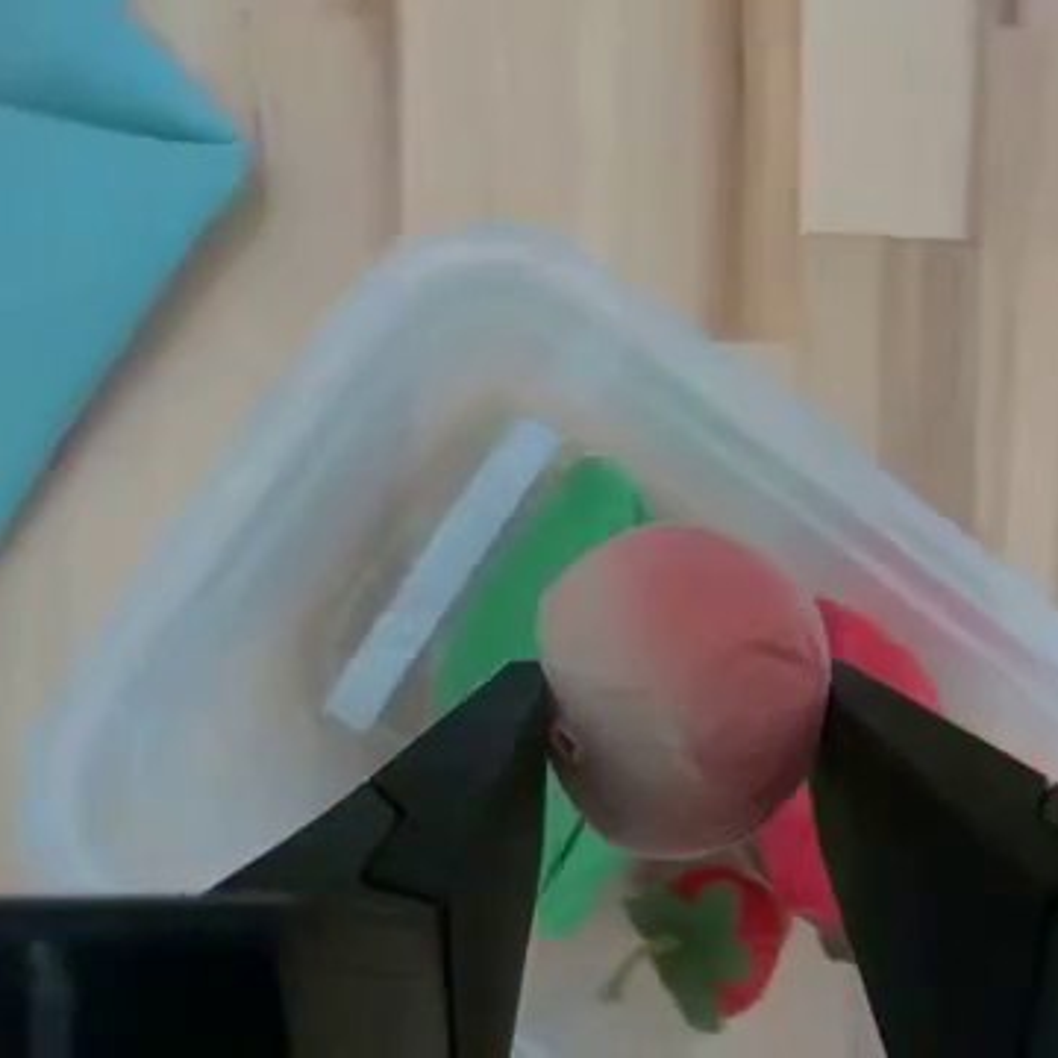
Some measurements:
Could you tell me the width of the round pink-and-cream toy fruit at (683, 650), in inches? 1.1
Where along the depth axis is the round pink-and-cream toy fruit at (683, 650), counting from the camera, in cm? 9.5
